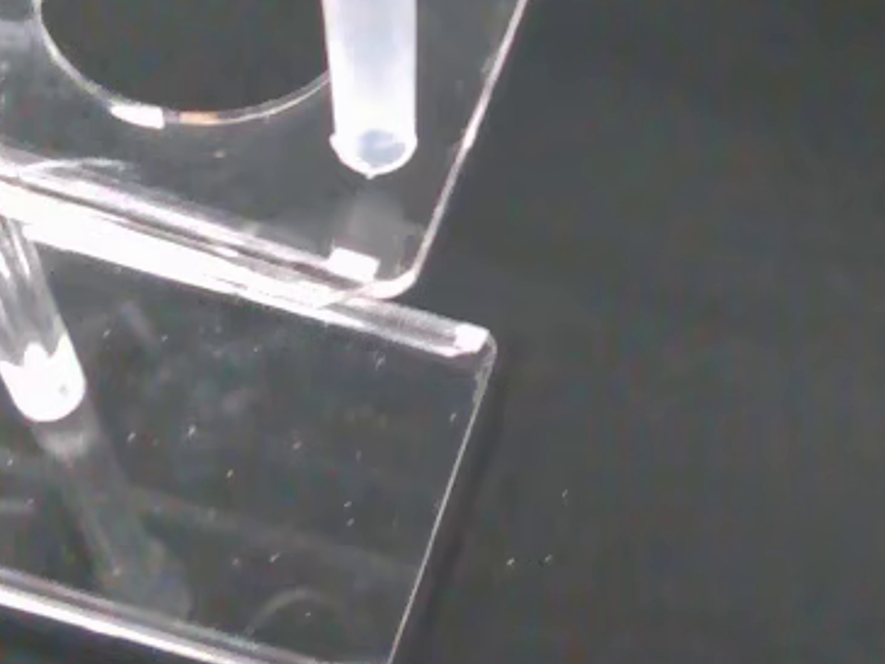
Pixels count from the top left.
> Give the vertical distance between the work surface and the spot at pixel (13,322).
It's 5.0 cm up.
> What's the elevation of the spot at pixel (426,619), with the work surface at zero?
Its height is 0.0 cm.
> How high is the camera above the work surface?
It's 34.8 cm up.
